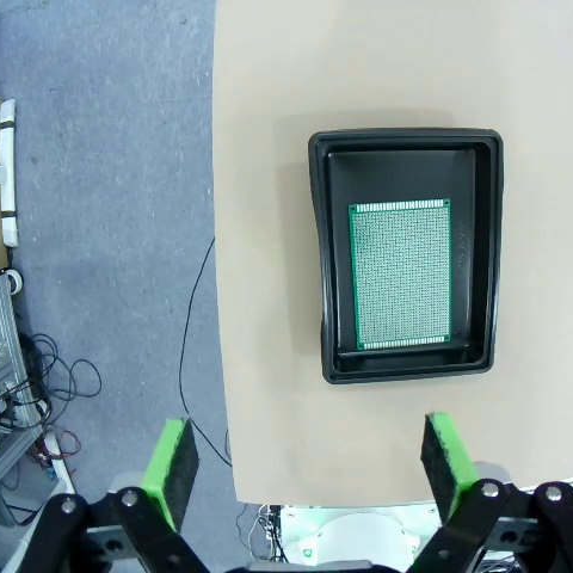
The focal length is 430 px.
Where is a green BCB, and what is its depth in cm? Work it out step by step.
Position in the image: (402, 273)
Edges: (353, 277), (450, 272)
Size in the image = √((450 - 353)² + (277 - 272)²) = 97 px
Real size ≈ 7.8 cm
Distance = focal length · real size / size in the image = 430 · 7.8 / 97 = 34.6 cm
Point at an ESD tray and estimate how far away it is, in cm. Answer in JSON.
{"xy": [405, 139], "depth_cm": 27.6}
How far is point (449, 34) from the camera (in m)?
0.28
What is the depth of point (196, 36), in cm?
104.8
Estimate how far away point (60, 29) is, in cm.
101.6
